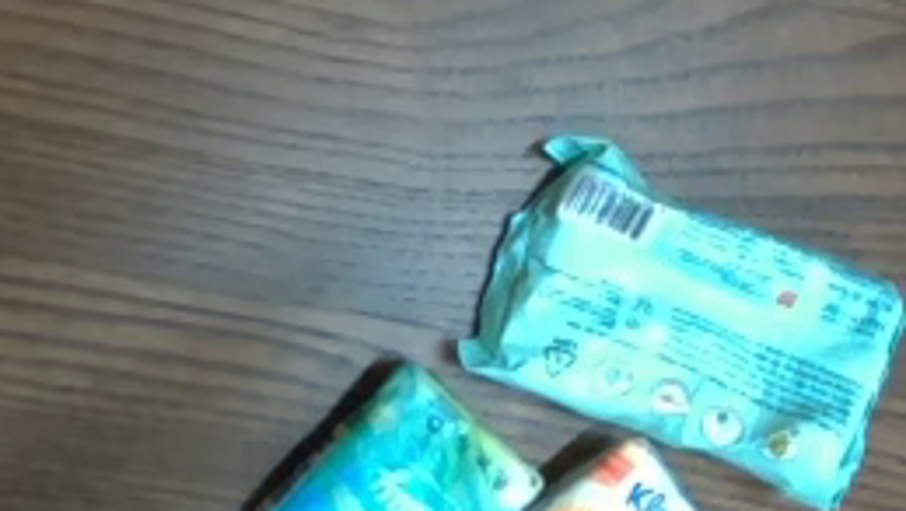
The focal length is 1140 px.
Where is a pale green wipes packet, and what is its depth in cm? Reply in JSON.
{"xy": [669, 320], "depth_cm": 32.9}
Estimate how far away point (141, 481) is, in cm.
32.5
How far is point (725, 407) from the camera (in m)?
0.331
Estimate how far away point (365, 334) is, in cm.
33.8
